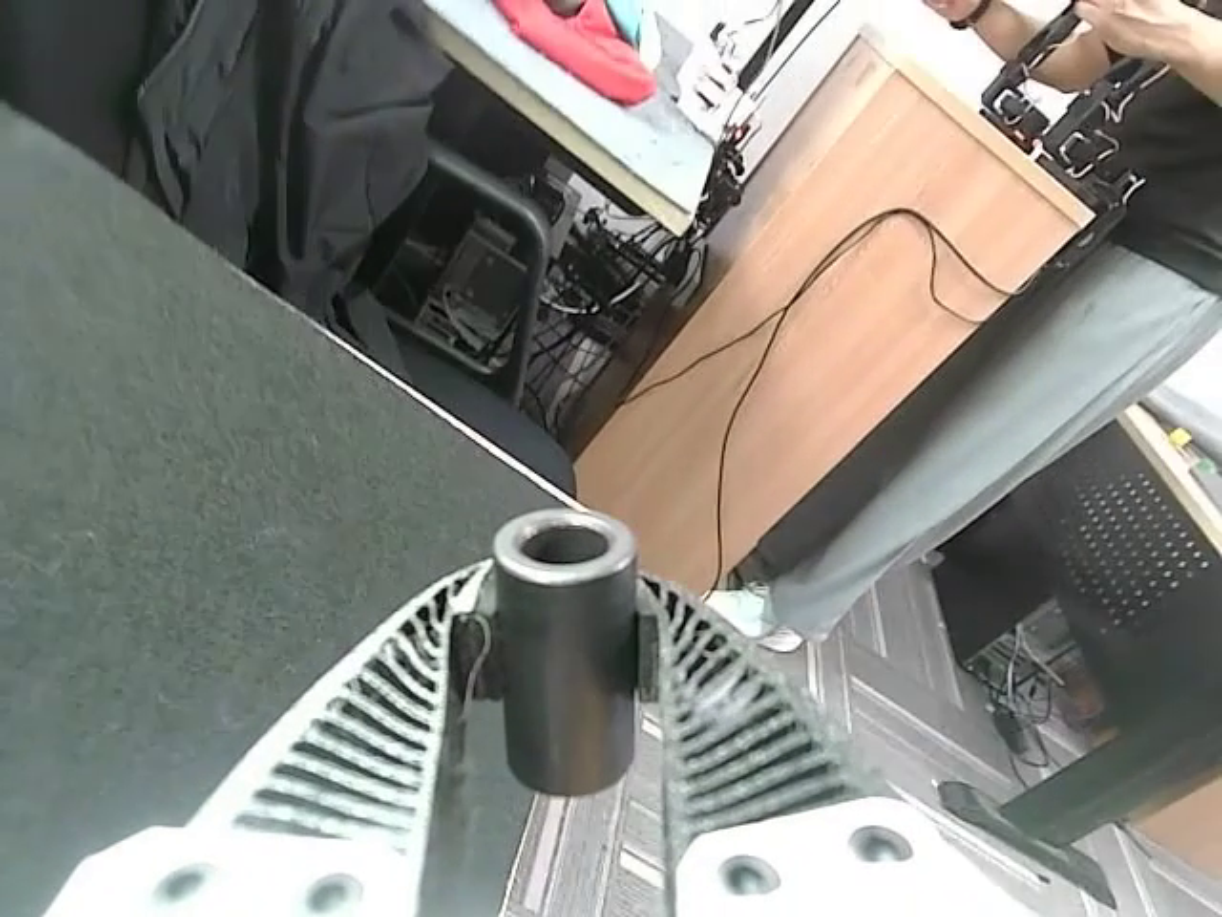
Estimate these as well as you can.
Prompt: How long is the dark sleeve? [mm] A rough figure will do.
Response: 42 mm.

Prompt: Would a 39 mm slot accommodate the dark sleeve widthwise?
Response: Yes.

Prompt: Please report the distance between the lens and the dark sleeve. [mm] A rough figure will do.
Response: 121 mm.

